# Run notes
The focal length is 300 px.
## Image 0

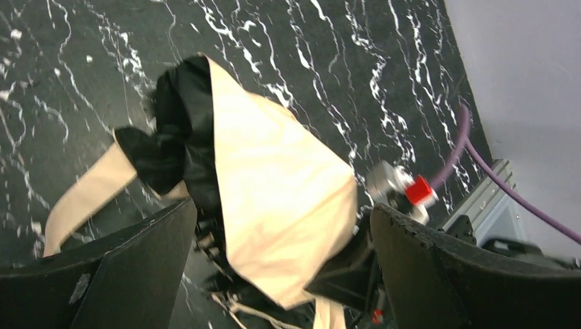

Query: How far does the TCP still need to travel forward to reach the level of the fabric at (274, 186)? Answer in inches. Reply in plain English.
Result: Looking down the gripper's axis, the fingertips are behind the fabric at (274, 186) by 2.5in.
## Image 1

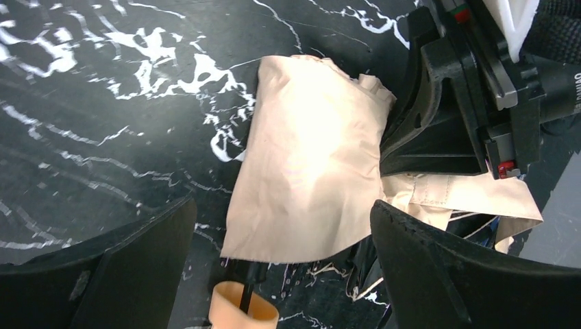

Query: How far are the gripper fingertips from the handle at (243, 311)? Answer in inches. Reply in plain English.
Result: From the end effector fingertips to the handle at (243, 311) it is 3.6in.
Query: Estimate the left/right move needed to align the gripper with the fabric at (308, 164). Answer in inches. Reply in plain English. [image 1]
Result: For the fingers to line up with the fabric at (308, 164), the hand should shift 0.6in to the right.
